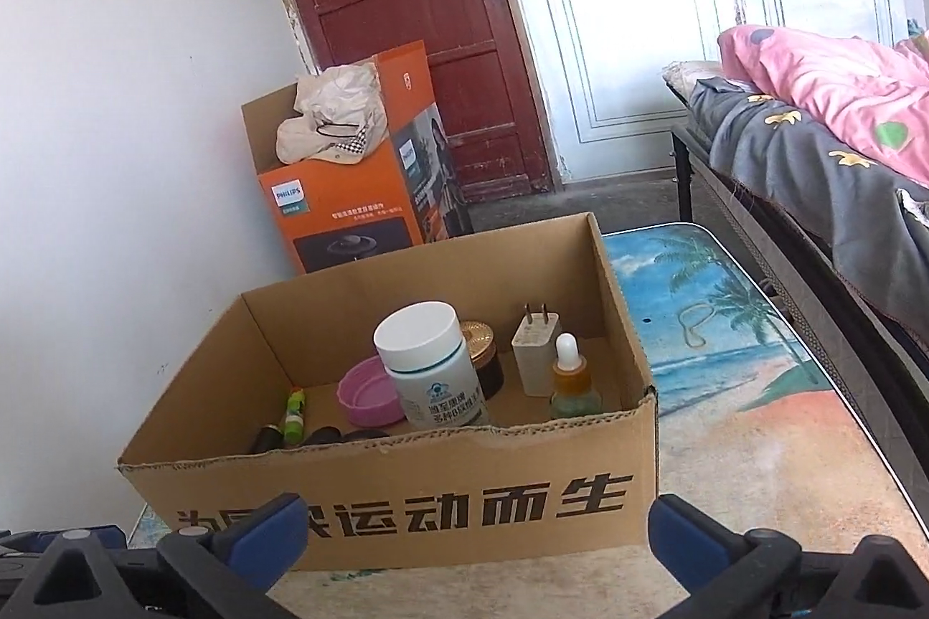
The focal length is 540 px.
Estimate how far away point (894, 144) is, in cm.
49.3
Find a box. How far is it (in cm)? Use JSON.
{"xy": [531, 484], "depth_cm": 25.2}
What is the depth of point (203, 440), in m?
0.366
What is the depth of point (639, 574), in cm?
27.2
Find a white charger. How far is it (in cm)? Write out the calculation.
Position in the image: (534, 341)
Edge pixels: (529, 395), (539, 311)
Span in pixels = sqrt((539 - 529)^2 + (395 - 311)^2) = 85 px
Actual span ≈ 6.6 cm
Depth = focal length * actual span / span in pixels = 540 * 6.6 / 85 = 41.9 cm
